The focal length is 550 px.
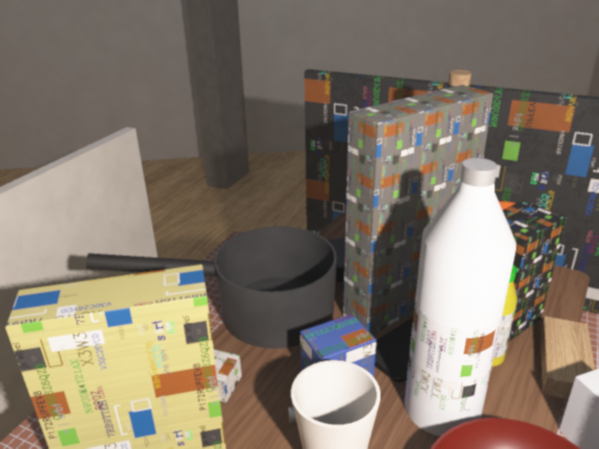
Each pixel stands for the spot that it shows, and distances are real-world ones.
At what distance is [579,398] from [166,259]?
20.57 inches

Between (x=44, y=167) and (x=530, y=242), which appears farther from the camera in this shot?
(x=44, y=167)

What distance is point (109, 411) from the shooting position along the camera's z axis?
1.779ft

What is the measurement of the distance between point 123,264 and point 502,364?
1.680ft

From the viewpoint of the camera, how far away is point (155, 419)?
0.56m

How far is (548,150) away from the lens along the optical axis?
1062mm

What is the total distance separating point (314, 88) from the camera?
1.21 metres

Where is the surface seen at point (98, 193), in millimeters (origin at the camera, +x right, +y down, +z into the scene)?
(-354, -55, 976)

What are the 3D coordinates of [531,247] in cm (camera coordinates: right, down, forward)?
(28.4, 2.8, 67.7)

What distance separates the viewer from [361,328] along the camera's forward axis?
26.34 inches

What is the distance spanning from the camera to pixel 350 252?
0.73 metres

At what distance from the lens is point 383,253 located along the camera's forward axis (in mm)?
710

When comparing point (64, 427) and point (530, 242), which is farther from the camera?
point (530, 242)

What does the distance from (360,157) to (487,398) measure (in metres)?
0.33

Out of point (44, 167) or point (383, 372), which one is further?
point (44, 167)

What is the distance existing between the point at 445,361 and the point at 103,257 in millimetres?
450

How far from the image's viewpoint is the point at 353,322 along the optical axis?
680mm

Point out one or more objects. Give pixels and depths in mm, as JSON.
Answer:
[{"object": "block", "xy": [563, 354], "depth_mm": 688}, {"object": "box", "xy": [402, 192], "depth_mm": 683}, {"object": "bottle", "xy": [459, 303], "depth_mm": 528}, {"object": "pot", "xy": [259, 270], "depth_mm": 872}]
